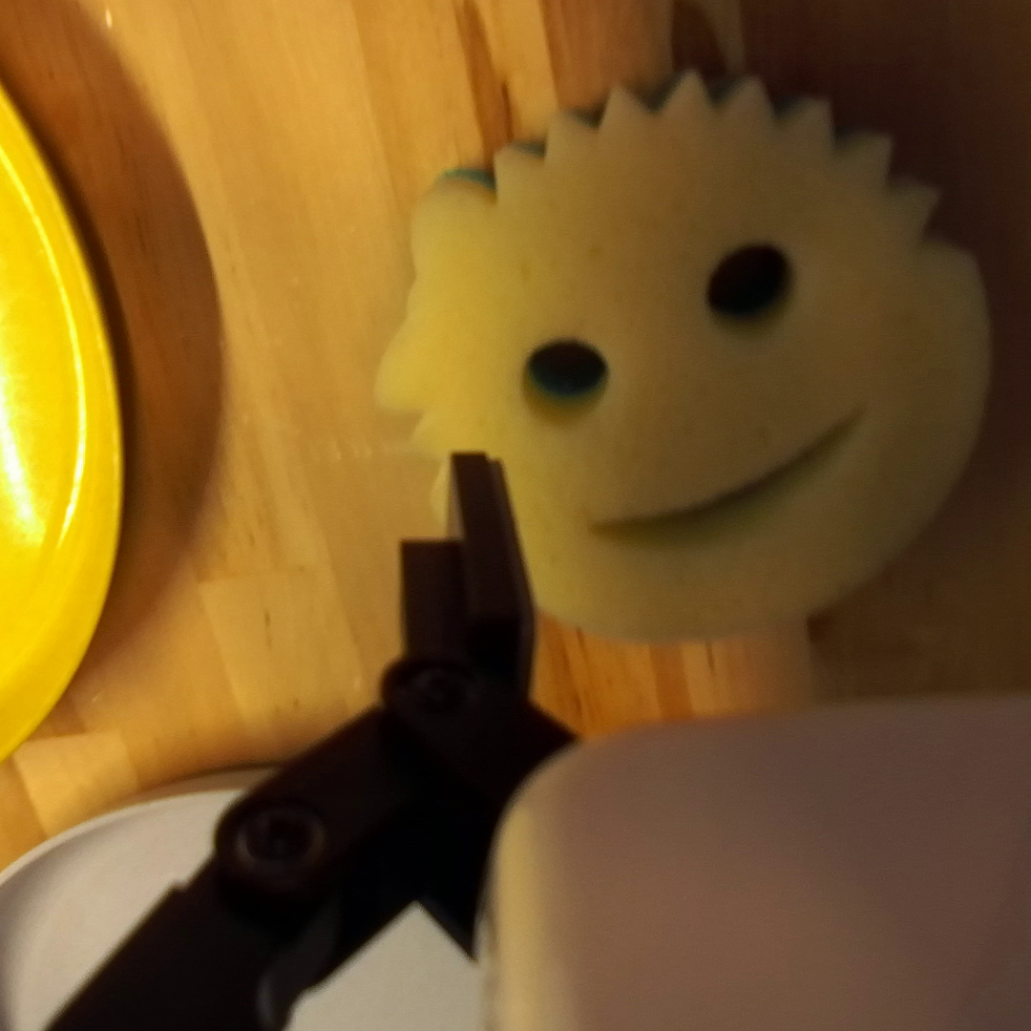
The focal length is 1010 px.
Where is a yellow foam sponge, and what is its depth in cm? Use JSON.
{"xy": [691, 334], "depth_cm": 17.3}
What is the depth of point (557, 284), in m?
0.173
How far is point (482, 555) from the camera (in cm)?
11.8
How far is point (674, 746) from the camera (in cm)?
7.6
